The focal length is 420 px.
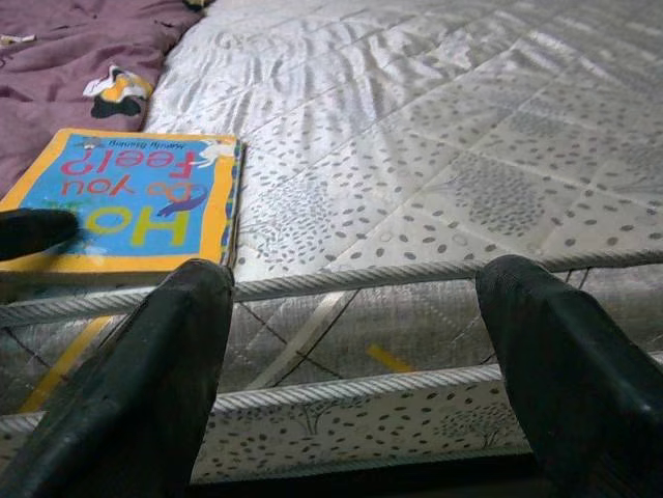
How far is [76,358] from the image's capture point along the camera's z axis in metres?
0.26

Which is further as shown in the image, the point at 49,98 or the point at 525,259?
the point at 49,98

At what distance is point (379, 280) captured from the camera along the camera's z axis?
0.27m

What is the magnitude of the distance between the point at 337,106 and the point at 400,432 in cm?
32.6

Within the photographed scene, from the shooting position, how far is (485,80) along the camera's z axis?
48.2cm

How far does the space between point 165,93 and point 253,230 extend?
12.35 inches

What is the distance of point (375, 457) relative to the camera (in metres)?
0.35

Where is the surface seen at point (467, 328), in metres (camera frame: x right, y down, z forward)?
(0.084, 0.052, 0.263)

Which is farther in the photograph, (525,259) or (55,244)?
(55,244)

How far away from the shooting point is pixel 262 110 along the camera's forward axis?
46.4cm

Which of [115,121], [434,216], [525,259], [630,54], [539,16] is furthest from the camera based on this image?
[539,16]

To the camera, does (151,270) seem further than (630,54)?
No

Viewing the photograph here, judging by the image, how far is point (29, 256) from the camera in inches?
10.94

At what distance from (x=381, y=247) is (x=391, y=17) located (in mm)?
565

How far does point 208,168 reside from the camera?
14.64 inches

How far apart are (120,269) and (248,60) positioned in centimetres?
42.0

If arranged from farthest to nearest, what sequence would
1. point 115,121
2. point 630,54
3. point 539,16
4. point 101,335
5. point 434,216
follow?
1. point 539,16
2. point 630,54
3. point 115,121
4. point 434,216
5. point 101,335

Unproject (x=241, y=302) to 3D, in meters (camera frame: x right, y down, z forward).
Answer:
(-0.057, 0.036, 0.264)

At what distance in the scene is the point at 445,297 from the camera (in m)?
0.26

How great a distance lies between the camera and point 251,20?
0.76 meters

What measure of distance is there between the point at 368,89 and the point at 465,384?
13.51 inches

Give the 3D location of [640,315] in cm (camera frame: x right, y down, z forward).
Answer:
(19.3, 4.4, 26.4)

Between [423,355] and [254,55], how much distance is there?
0.51 metres
